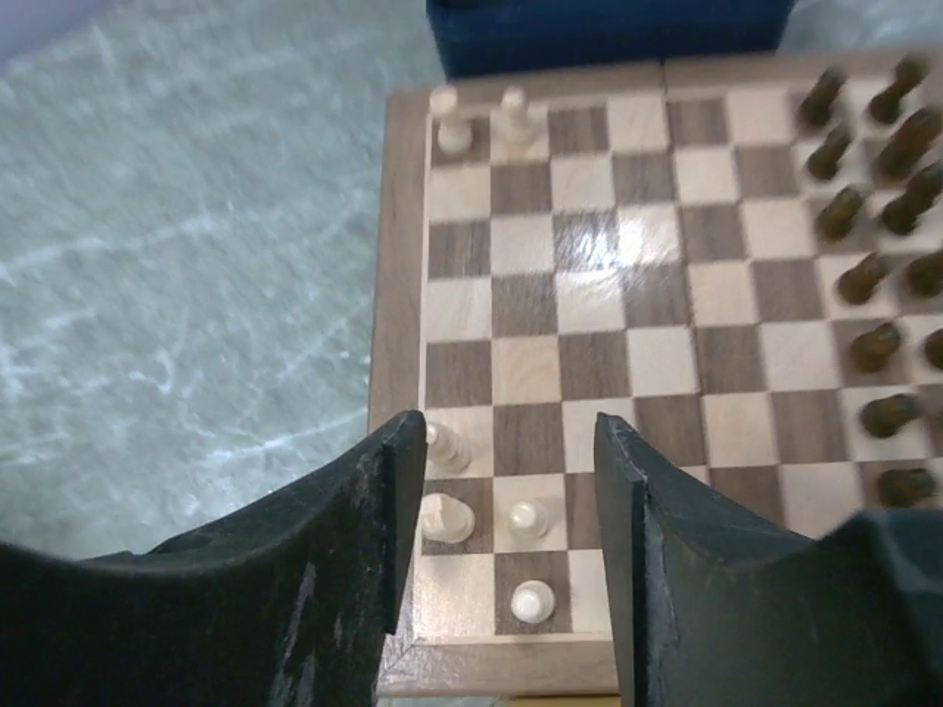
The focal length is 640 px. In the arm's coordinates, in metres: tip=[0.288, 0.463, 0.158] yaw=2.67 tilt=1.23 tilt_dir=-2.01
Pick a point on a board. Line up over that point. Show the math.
Board: at (610, 268)
Where the gripper would land: (543, 500)
Offset right in the picture ≈ 0.030 m
Offset up in the picture ≈ 0.103 m
Picture right, in the arm's axes = (cos(yaw), sin(yaw)) = (cos(2.67), sin(2.67)) = (-0.891, 0.454)
Picture up, in the arm's axes = (-sin(yaw), cos(yaw)) = (-0.454, -0.891)
Move = offset right × picture right + offset up × picture up = 0.030 × (-0.891, 0.454) + 0.103 × (-0.454, -0.891) = (-0.073, -0.078) m
New position = tip + move = (0.288, 0.463) + (-0.073, -0.078) = (0.215, 0.385) m
Distance to move = √((-0.073)² + (-0.078)²) = 0.107 m
Lined up before moving (within 0.02 m)? 0.107 ≥ 0.02, so no
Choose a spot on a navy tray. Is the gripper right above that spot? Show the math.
Navy tray: at (497, 36)
Where the gripper would land: (543, 500)
Offset right in the picture ≈ -0.021 m
Offset up in the picture ≈ 0.219 m
Picture right, in the arm's axes = (cos(yaw), sin(yaw)) = (cos(2.67), sin(2.67)) = (-0.891, 0.454)
Picture up, in the arm's axes = (-sin(yaw), cos(yaw)) = (-0.454, -0.891)
Move = offset right × picture right + offset up × picture up = -0.021 × (-0.891, 0.454) + 0.219 × (-0.454, -0.891) = (-0.081, -0.205) m
New position = tip + move = (0.288, 0.463) + (-0.081, -0.205) = (0.207, 0.258) m
Distance to move = √((-0.081)² + (-0.205)²) = 0.220 m
Lined up (within 0.02 m)? 0.220 ≥ 0.02, so no
